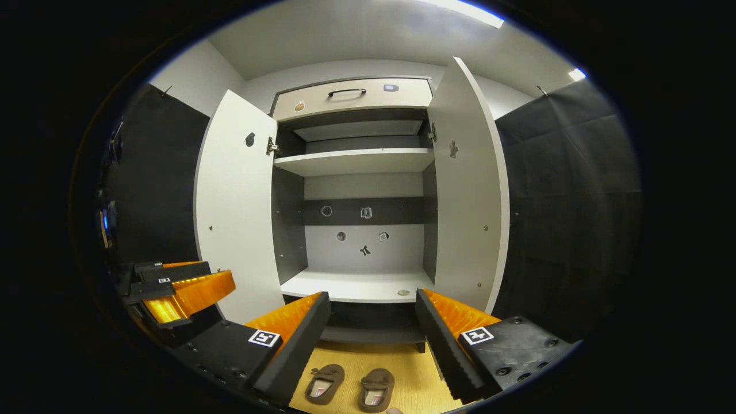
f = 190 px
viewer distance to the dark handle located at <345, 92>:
17.9 inches.
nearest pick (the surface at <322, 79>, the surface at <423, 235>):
The surface at <423, 235>.
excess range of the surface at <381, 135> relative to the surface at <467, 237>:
17.2 inches.
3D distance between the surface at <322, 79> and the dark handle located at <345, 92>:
48.7 inches.
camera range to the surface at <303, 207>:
29.4 inches.
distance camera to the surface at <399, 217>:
28.6 inches.
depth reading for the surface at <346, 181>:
29.3 inches.
